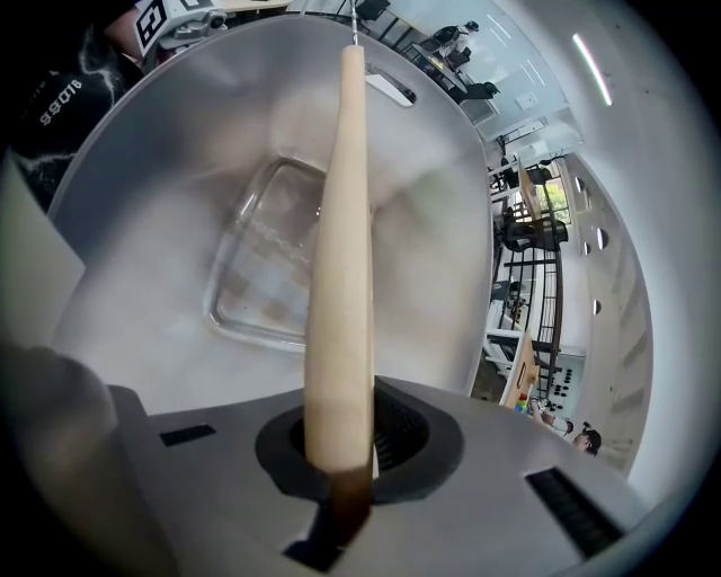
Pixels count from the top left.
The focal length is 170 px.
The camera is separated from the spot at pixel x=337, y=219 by 0.075 m.
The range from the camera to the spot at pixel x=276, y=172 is 0.245 m.
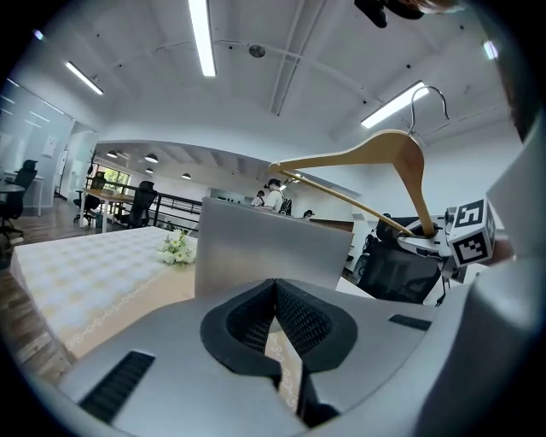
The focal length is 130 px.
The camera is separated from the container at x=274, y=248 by 0.200 m.
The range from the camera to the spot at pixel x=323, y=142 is 3.271 m.
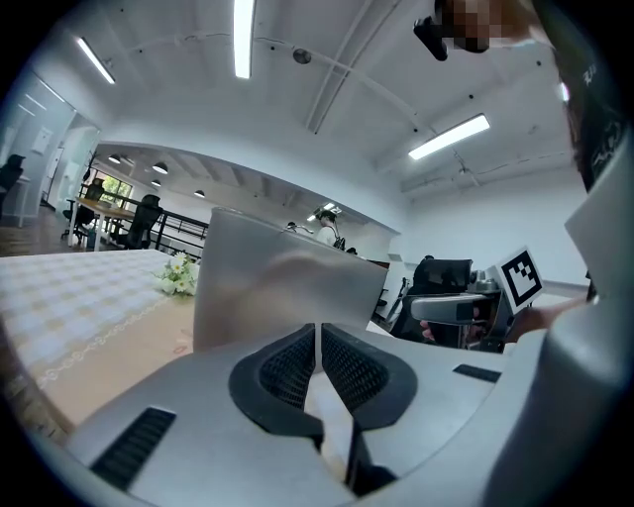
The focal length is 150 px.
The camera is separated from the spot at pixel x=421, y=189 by 3.477 m.
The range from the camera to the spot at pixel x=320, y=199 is 3.435 m.
